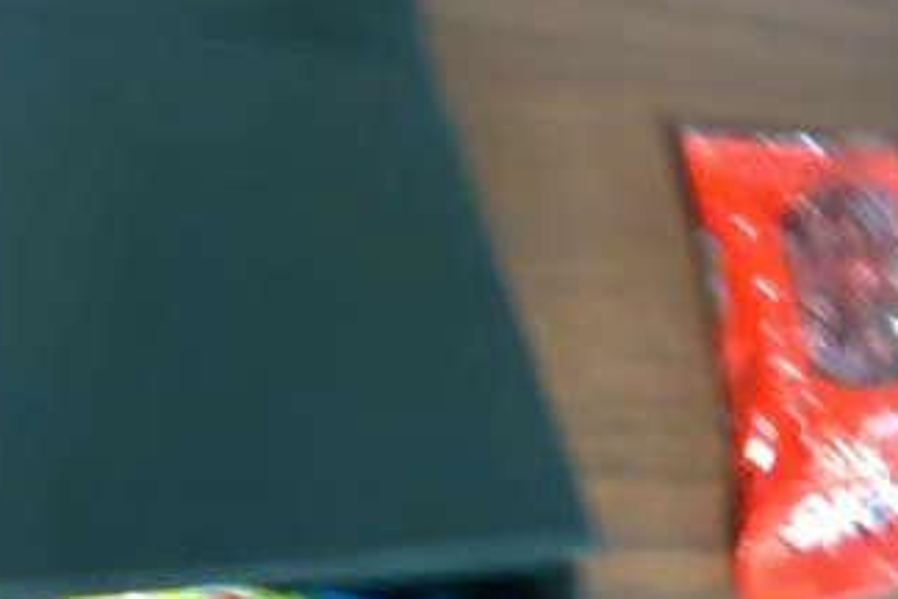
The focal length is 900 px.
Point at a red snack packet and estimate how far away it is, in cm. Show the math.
Pixel: (860, 522)
Endpoints: (799, 135), (875, 592)
Size in the image = sqrt((875 - 799)**2 + (592 - 135)**2) = 463 px
Actual size ~ 16.8 cm
Distance from the camera = focal length * actual size / size in the image = 900 * 16.8 / 463 = 32.7 cm
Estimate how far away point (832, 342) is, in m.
0.316
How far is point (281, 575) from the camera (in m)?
0.186
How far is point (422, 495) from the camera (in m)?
0.206
